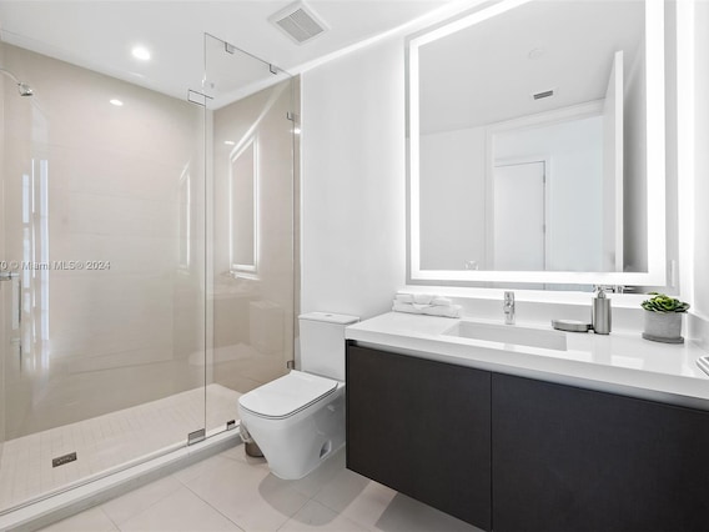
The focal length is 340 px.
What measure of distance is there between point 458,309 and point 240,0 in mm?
1904

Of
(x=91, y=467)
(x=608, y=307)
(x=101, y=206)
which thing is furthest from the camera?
(x=101, y=206)

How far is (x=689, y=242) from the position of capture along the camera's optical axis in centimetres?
127

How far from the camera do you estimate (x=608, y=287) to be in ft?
4.76

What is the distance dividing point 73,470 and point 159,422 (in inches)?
20.6

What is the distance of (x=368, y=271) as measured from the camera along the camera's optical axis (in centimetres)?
208

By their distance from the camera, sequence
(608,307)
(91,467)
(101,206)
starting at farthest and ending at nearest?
(101,206) → (91,467) → (608,307)

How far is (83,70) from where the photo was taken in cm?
215

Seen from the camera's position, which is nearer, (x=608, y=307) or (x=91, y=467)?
(x=608, y=307)

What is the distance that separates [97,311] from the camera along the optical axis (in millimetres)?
2267

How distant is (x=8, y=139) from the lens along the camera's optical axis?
6.02 feet

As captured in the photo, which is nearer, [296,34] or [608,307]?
[608,307]

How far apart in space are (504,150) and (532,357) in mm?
1081

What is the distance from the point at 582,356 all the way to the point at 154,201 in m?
2.71

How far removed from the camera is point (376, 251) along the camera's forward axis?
2057 millimetres

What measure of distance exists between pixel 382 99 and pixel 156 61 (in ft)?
4.96

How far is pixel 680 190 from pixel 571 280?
49cm

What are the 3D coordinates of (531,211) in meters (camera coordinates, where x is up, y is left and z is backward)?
(0.26, -0.84, -1.63)

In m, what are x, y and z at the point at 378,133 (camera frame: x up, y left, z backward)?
(0.80, -0.15, -2.05)

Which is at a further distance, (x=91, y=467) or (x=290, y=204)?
(x=290, y=204)

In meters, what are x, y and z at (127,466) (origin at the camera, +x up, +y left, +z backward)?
(-1.05, 1.18, -1.76)

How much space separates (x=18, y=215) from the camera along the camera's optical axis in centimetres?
190

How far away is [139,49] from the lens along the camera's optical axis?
6.88 ft
